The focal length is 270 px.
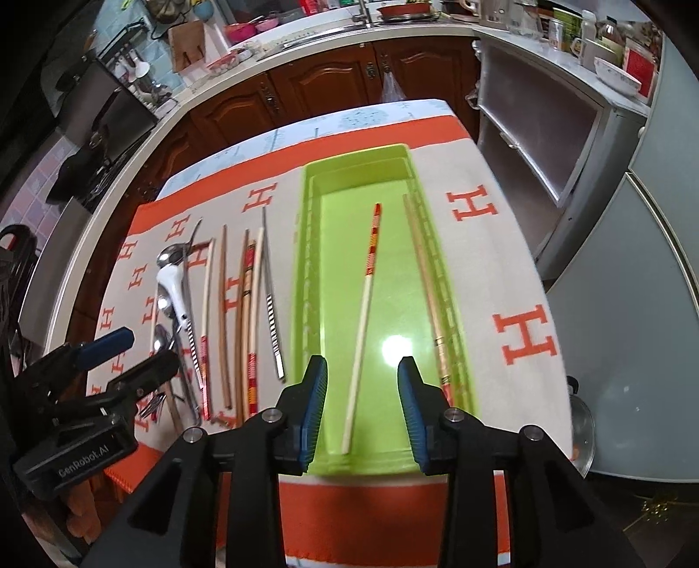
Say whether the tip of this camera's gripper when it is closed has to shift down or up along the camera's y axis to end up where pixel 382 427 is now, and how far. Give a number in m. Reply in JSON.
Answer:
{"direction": "down", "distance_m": 0.060}

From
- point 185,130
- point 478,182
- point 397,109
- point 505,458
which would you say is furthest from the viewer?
point 185,130

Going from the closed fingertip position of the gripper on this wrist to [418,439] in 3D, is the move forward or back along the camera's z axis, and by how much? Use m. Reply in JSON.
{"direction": "back", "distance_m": 0.051}

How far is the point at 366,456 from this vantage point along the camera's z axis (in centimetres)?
17.5

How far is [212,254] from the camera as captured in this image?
31.0cm

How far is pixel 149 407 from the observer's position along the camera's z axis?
0.748 feet

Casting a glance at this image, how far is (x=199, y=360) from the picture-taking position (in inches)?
9.72

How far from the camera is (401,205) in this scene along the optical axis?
275 millimetres

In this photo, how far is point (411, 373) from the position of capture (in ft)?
0.344

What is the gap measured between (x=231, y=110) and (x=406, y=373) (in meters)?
1.091

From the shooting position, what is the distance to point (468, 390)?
0.153 m

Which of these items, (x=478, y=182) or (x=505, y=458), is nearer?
(x=505, y=458)

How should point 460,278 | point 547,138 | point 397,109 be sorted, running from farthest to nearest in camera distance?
point 547,138 > point 397,109 > point 460,278

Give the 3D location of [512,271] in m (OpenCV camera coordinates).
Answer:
(0.136, -0.025, 0.213)

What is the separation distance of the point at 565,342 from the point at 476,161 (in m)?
0.616

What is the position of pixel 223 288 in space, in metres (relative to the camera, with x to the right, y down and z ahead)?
(-0.159, -0.013, 0.278)

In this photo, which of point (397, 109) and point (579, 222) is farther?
point (579, 222)

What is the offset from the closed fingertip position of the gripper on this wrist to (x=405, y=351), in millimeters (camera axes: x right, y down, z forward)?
(34, 4, 79)

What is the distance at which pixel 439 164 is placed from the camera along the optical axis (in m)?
0.293

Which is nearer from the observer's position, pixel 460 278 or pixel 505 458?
pixel 505 458

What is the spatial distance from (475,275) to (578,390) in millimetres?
622

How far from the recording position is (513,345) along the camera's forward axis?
18.8cm

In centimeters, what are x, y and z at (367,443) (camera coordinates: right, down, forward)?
(0.4, 10.9, 18.3)

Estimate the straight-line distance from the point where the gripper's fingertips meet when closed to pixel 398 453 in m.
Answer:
0.092

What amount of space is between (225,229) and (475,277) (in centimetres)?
31.6

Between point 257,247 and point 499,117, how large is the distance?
84.9 centimetres

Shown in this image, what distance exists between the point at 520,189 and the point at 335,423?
856 millimetres
